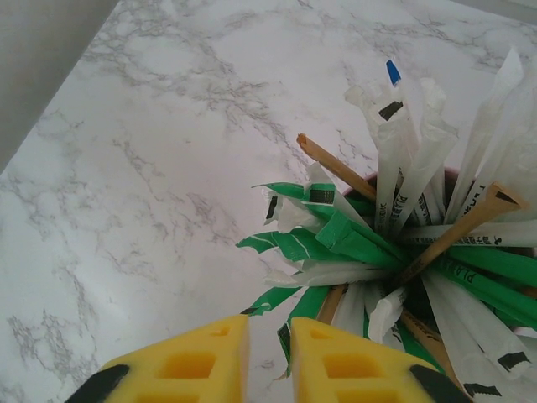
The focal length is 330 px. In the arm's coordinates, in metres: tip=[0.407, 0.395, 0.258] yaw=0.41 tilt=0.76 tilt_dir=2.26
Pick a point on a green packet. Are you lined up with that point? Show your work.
Green packet: pixel (513, 266)
Where the gripper would land if it went straight down: (332, 305)
Gap right in the image: about 0.083 m
Gap up in the image: about 0.022 m
Image right, in the arm's axes = (cos(yaw), sin(yaw)) = (cos(0.41), sin(0.41)) = (0.917, 0.399)
Image up, in the arm's axes = (-sin(yaw), cos(yaw)) = (-0.399, 0.917)
Move = gap right * image right + gap up * image up = 0.083 * (0.917, 0.399) + 0.022 * (-0.399, 0.917) = (0.067, 0.053) m
Goal = tip + move = (0.407, 0.395) + (0.067, 0.053) = (0.474, 0.448) m
Distance to move = sqrt(0.067^2 + 0.053^2) = 0.085 m
Lined up (within 0.02 m)? 0.085 >= 0.02, so no
